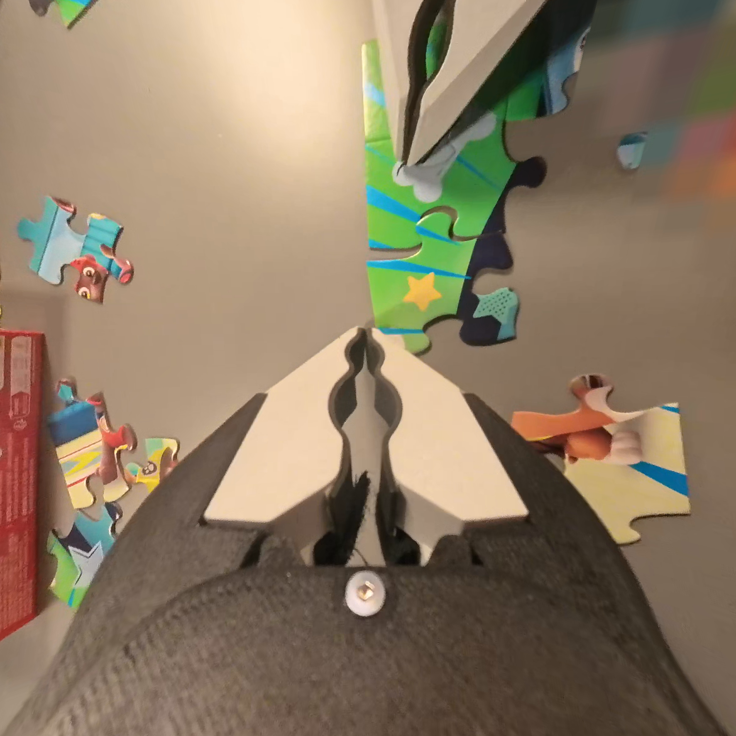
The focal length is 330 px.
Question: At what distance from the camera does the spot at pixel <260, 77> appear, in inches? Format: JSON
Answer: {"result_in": 6.3}

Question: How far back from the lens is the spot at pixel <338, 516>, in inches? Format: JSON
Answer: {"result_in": 2.9}

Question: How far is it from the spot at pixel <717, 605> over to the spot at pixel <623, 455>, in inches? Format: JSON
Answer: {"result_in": 2.5}

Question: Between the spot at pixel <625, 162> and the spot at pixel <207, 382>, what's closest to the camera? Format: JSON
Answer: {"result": "spot at pixel <625, 162>"}

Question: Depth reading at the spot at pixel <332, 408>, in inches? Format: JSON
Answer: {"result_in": 3.6}

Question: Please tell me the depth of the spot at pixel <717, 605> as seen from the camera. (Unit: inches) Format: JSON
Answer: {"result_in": 5.0}

